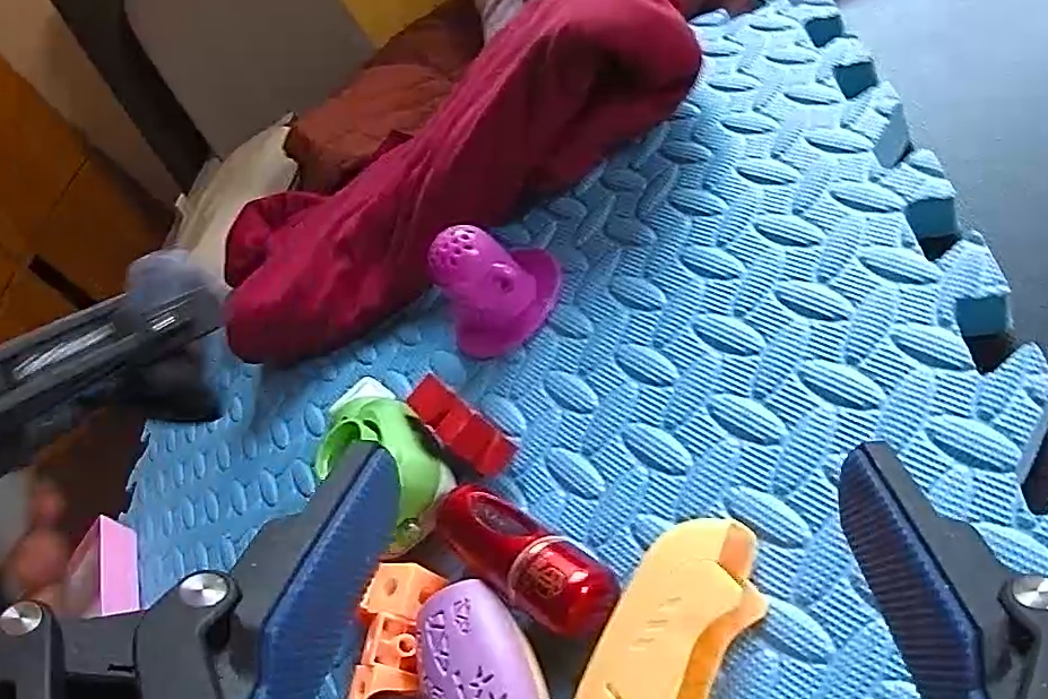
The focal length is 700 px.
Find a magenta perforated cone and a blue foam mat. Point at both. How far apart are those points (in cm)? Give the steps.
Magenta perforated cone: pixel (492, 298), depth ≈ 28.2 cm
Blue foam mat: pixel (745, 261), depth ≈ 25.3 cm
Offset in the image plane ≈ 10.0 cm
Depth offset = 28.2 - 25.3 = 2.9 cm
Total distance = √(offset in the image plane² + depth offset²) = √(10.0² + 2.9²) = 10.4 cm
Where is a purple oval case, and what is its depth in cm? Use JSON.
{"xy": [487, 688], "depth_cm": 16.2}
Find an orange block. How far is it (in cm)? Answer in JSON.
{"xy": [387, 635], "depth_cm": 19.9}
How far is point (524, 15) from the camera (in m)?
0.378
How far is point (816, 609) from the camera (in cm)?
16.3
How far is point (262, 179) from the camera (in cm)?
74.4
